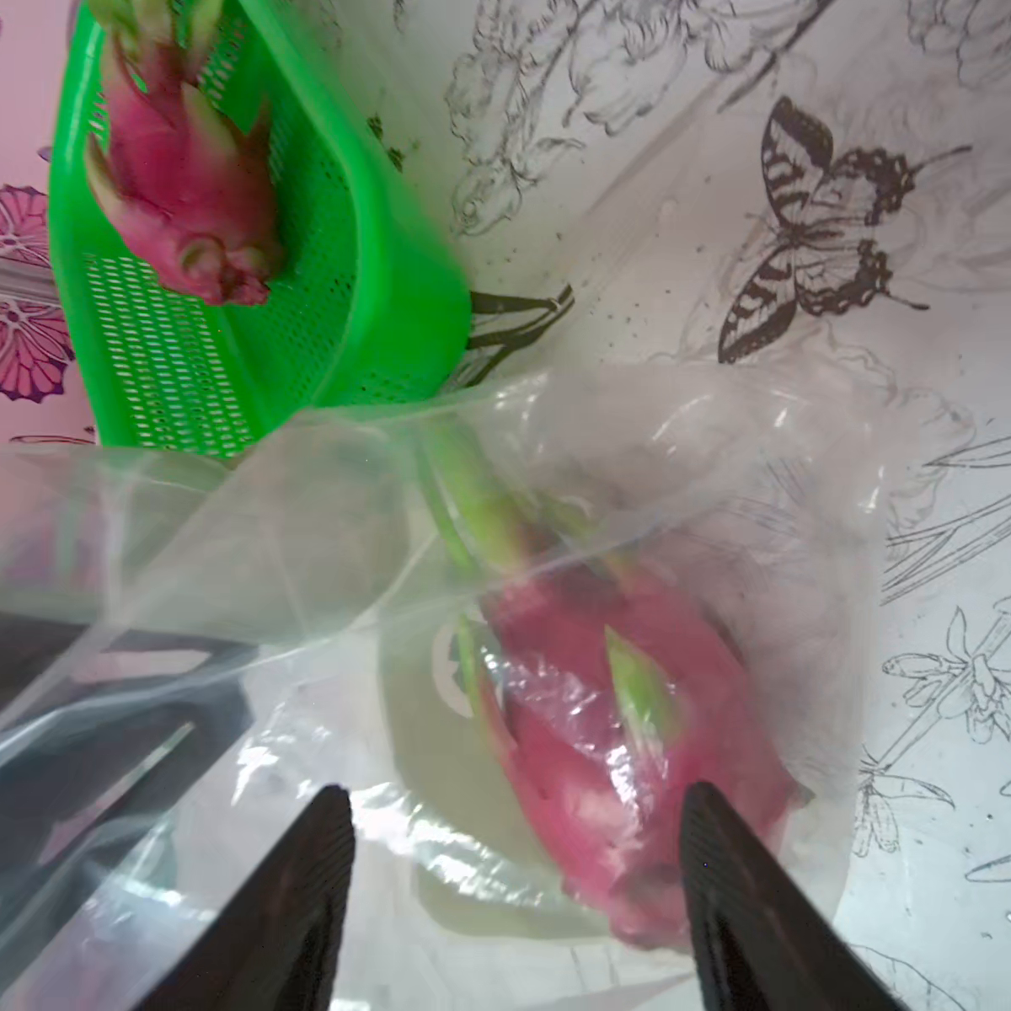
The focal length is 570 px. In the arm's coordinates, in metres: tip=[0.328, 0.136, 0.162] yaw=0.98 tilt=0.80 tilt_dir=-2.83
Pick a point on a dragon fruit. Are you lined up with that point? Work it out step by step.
Dragon fruit: pixel (182, 187)
Spot straight below the gripper: (770, 641)
Offset right in the picture ~ -0.297 m
Offset up in the picture ~ 0.215 m
Picture right, in the arm's axes = (cos(yaw), sin(yaw)) = (cos(0.98), sin(0.98)) = (0.557, 0.830)
Picture up, in the arm's axes = (-sin(yaw), cos(yaw)) = (-0.830, 0.557)
Move = offset right * picture right + offset up * picture up = -0.297 * (0.557, 0.830) + 0.215 * (-0.830, 0.557) = (-0.344, -0.127) m
Target = tip + move = (0.328, 0.136) + (-0.344, -0.127) = (-0.016, 0.009) m
Length of the move = sqrt((-0.344)**2 + (-0.127)**2) = 0.367 m
Lined up (within 0.02 m)? 0.367 >= 0.02, so no
